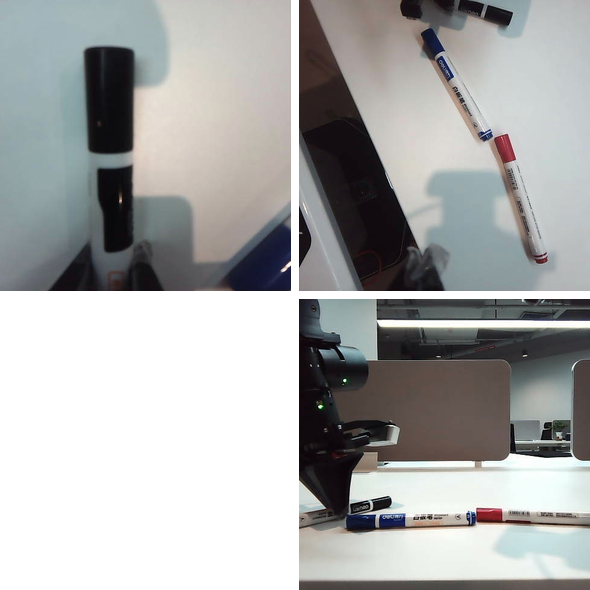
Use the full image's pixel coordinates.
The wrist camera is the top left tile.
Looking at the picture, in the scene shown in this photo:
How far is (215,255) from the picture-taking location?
108mm

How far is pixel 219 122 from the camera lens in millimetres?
98

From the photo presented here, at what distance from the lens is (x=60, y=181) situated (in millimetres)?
97

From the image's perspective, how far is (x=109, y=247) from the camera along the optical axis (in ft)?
0.276

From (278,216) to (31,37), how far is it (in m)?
0.108

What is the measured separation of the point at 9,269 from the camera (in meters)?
0.102

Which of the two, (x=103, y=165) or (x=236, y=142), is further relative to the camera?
(x=236, y=142)

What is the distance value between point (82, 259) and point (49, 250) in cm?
2.3

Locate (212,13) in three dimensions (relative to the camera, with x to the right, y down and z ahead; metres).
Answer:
(0.022, -0.043, 0.091)

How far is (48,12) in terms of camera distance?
0.283 ft

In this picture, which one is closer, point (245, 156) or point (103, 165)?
point (103, 165)

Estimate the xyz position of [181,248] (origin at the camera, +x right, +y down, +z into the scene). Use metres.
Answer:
(0.014, 0.040, 0.106)

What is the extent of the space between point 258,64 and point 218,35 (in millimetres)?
17

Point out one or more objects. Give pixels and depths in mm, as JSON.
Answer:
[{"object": "white barrel", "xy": [107, 267], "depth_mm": 86}]

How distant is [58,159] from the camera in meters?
0.096

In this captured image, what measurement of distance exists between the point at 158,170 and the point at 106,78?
0.131ft

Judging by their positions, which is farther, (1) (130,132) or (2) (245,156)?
(2) (245,156)

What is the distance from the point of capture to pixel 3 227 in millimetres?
99
